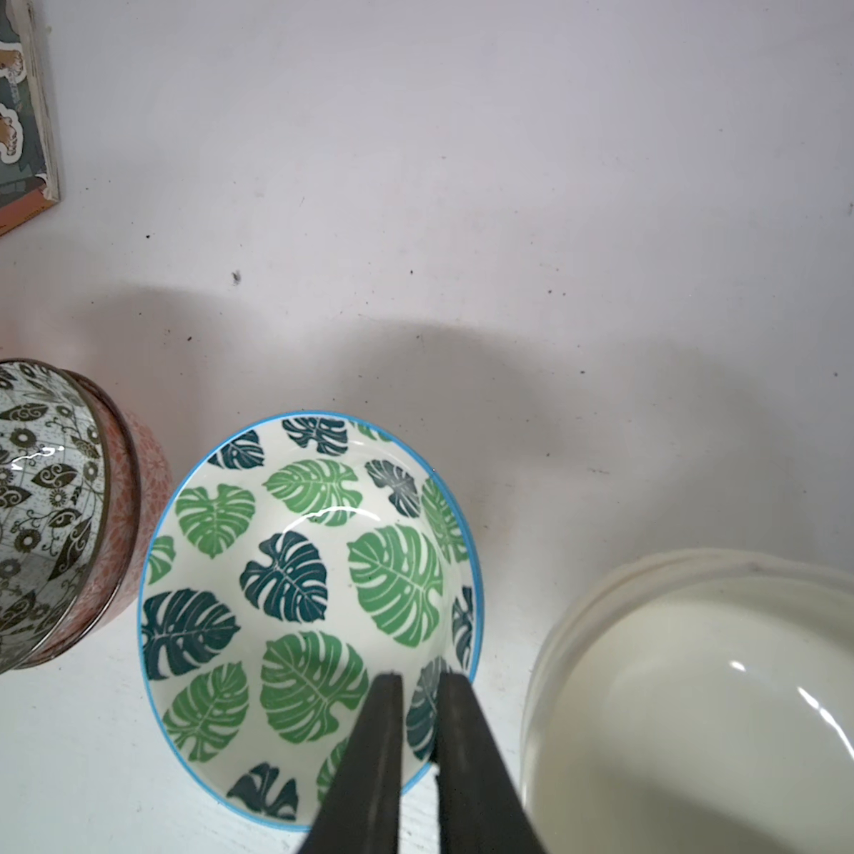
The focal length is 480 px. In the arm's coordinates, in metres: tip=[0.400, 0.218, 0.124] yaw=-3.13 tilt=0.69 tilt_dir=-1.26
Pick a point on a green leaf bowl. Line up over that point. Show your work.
Green leaf bowl: at (313, 579)
Where the gripper would land: (454, 637)
Error right in the image ≈ -0.067 m
Error up in the image ≈ 0.010 m
Image right, in the arm's axes = (cos(yaw), sin(yaw)) = (cos(-3.13), sin(-3.13)) = (-1.000, -0.012)
Image up, in the arm's axes = (-sin(yaw), cos(yaw)) = (0.012, -1.000)
Move = error right × image right + error up × image up = -0.067 × (-1.000, -0.012) + 0.010 × (0.012, -1.000) = (0.067, -0.009) m
Target = tip + move = (0.400, 0.218) + (0.067, -0.009) = (0.467, 0.209) m
Distance to move = √(0.067² + (-0.009)²) = 0.068 m
Lined up already (within 0.02 m)? 0.068 ≥ 0.02, so no
